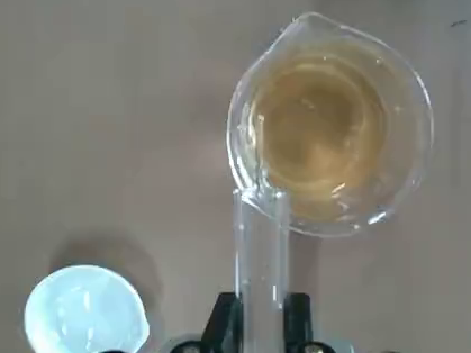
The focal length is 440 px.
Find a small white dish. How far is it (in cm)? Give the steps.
Location: (82, 311)
Endpoints: (25, 327), (140, 301)
Apparent span = √((140 - 25)² + (327 - 301)²) = 118 px
True span ≈ 6.6 cm
Depth = focal length × true span / apparent span = 440 × 6.6 / 118 = 24.6 cm
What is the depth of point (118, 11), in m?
0.24
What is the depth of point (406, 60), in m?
0.25
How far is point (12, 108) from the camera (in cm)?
24.4
